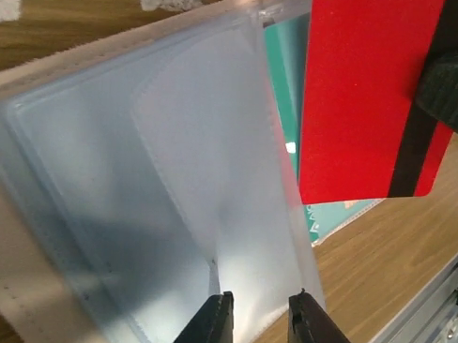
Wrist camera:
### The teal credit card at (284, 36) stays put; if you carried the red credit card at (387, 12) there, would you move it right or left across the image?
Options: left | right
left

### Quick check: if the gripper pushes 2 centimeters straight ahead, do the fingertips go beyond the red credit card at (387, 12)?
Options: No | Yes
No

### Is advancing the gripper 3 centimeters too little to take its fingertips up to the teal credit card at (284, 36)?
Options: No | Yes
Yes

